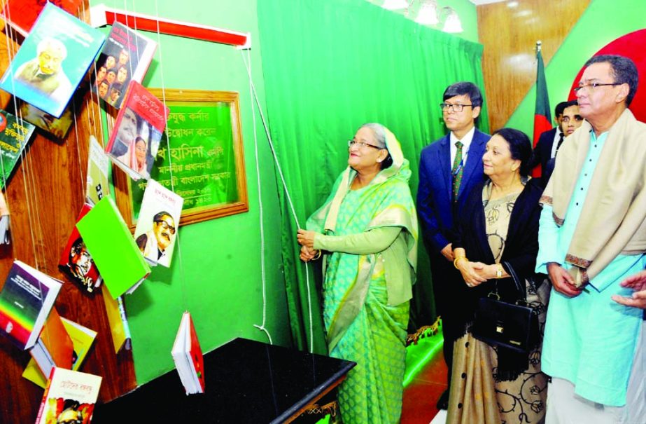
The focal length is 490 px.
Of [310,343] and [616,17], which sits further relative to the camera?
[616,17]

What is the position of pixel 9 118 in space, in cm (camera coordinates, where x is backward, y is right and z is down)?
(-124, -80, -24)

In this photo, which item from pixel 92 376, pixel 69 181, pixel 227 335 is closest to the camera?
pixel 92 376

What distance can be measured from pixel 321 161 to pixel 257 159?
0.41 m

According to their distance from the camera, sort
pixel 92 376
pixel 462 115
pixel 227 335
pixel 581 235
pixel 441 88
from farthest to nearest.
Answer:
pixel 441 88, pixel 462 115, pixel 227 335, pixel 581 235, pixel 92 376

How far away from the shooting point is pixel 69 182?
1.46 metres

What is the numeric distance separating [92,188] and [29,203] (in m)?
0.17

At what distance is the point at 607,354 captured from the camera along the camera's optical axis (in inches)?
69.2

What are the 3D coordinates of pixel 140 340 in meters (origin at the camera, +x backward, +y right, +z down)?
(-1.74, -0.65, 0.46)

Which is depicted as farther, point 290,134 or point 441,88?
point 441,88

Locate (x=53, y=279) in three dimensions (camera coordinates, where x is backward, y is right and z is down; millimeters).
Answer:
(-1109, -613, 153)

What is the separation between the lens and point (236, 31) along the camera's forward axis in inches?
79.2

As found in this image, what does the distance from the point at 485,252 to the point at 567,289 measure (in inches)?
14.3

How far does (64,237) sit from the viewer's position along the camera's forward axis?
1450mm

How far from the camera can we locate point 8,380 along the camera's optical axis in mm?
1332

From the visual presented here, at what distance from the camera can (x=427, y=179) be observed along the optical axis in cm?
261

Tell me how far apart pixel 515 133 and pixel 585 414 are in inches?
46.0

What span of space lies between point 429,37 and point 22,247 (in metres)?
3.06

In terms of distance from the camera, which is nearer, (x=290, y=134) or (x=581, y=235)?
(x=581, y=235)

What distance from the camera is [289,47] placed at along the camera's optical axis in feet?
7.38

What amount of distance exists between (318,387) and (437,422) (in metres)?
1.20

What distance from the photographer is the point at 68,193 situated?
1.45 m

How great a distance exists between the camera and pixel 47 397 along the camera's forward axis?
3.51 ft
